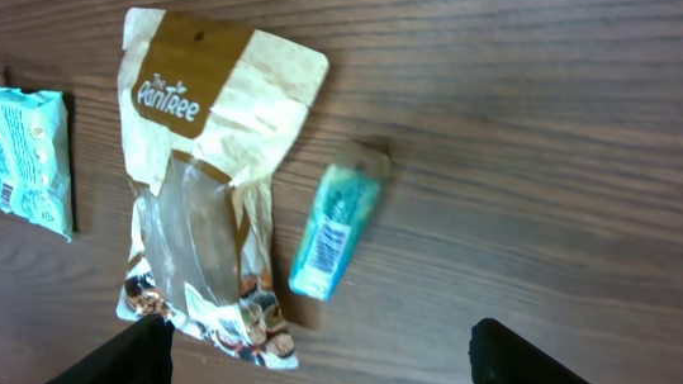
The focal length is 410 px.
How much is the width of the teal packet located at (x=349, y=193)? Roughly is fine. 1 inch
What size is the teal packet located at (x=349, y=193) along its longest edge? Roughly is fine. 3 inches
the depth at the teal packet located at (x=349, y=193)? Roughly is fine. 8 inches
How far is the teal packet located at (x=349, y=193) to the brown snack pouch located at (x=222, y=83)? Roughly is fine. 3 inches
